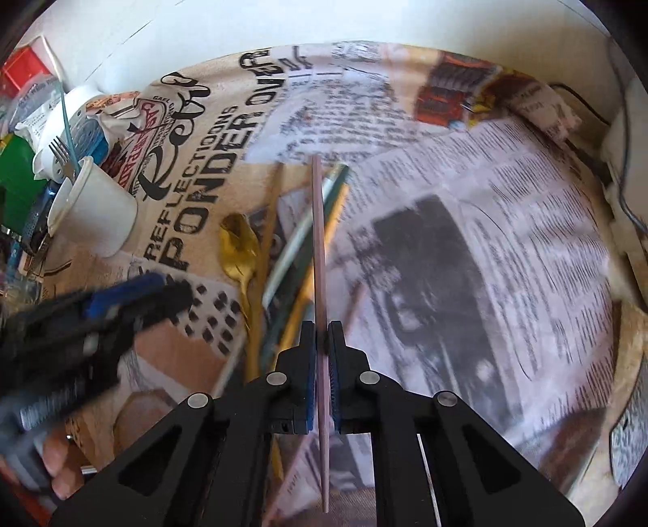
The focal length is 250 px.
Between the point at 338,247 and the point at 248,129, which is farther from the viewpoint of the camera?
the point at 248,129

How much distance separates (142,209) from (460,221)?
0.308m

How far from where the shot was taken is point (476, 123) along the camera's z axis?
17.4 cm

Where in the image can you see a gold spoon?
[239,251]

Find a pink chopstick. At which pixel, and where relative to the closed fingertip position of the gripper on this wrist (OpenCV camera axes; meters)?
(319, 243), offset (0.000, -0.050, 0.012)

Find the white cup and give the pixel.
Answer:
(95, 211)

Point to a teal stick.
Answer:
(66, 122)

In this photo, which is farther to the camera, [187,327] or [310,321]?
[187,327]

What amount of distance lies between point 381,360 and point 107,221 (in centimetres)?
27.8

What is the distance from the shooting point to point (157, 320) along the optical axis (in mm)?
101

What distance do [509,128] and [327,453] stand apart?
1.024 ft

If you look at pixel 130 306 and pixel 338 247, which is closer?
pixel 130 306

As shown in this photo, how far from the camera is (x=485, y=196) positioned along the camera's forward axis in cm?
14.9

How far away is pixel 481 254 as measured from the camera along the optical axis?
13.7cm

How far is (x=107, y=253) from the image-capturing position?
0.687 feet

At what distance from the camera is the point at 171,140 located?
263 mm

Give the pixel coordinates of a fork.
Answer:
(63, 156)

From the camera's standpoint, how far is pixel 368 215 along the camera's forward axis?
0.164 m

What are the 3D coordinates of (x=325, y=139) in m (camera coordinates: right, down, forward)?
(0.007, -0.111, 0.197)

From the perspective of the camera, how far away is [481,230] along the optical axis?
14.2cm

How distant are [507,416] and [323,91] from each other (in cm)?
33.3

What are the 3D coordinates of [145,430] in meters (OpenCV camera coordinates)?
(-0.150, 0.142, 0.144)
